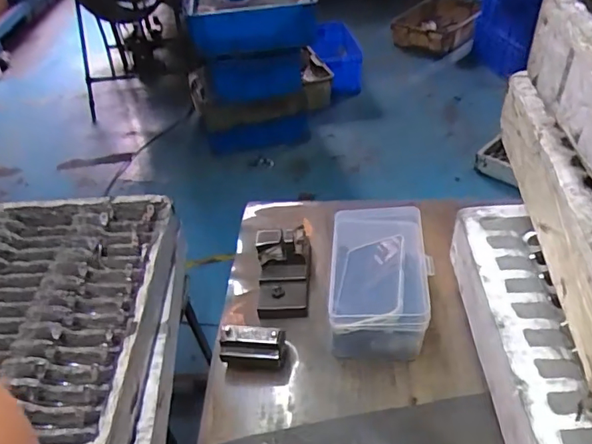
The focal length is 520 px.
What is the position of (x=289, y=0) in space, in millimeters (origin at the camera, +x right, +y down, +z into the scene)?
(-26, -841, 1948)

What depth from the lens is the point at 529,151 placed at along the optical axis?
572mm

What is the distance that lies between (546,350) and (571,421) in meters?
0.073

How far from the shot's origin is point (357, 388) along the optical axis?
0.579 meters

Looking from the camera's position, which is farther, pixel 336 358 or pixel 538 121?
pixel 336 358

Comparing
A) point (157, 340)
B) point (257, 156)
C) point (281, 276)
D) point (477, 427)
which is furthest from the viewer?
point (257, 156)

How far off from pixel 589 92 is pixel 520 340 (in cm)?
24.6

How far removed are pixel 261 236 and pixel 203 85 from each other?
1.645 m

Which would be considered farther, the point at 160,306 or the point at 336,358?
the point at 160,306

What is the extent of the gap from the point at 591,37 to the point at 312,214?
494 millimetres

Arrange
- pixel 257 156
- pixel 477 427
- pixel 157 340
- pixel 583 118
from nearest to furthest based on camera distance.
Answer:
pixel 583 118, pixel 477 427, pixel 157 340, pixel 257 156

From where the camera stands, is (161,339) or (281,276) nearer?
(281,276)

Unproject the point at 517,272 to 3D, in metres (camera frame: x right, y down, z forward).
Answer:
(0.247, 0.056, 0.571)

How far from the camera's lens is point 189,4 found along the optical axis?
1.843m

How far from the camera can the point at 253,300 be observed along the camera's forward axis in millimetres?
681

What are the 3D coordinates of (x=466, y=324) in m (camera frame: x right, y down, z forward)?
(0.209, 0.126, 0.629)

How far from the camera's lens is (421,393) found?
57.2 cm

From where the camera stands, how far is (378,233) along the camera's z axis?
694mm

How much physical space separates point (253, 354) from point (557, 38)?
0.433 meters

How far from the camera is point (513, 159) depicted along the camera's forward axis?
61.2cm

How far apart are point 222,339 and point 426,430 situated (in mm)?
237

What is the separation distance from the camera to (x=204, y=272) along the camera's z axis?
1840 mm

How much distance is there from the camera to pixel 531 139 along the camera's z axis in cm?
54.7
